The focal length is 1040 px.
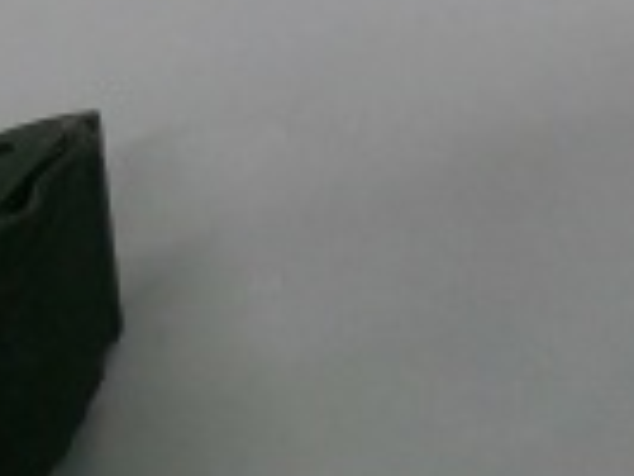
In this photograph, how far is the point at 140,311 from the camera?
112 millimetres

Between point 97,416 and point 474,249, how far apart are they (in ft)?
0.14

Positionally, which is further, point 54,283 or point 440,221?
point 440,221

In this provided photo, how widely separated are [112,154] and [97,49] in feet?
0.05

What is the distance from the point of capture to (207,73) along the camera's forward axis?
0.393ft

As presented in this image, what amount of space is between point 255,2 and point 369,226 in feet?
0.10

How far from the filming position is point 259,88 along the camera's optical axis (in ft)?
0.39

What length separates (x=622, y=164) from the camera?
4.42 inches

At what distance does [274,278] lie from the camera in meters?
0.11

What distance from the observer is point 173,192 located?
116 mm

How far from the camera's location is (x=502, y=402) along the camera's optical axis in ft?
0.34

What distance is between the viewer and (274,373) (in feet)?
0.36

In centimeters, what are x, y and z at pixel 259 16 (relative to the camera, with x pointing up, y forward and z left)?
(2.6, 12.2, 0.7)

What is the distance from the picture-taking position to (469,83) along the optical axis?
4.56 inches

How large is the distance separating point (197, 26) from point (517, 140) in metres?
0.04

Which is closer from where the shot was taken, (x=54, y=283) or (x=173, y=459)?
(x=54, y=283)

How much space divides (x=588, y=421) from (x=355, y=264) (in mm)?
29

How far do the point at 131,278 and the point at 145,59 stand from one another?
26mm

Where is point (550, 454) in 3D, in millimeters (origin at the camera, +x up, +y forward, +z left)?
(-21, 103, -23)

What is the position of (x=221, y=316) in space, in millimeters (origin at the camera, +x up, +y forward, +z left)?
(-8, 111, 10)
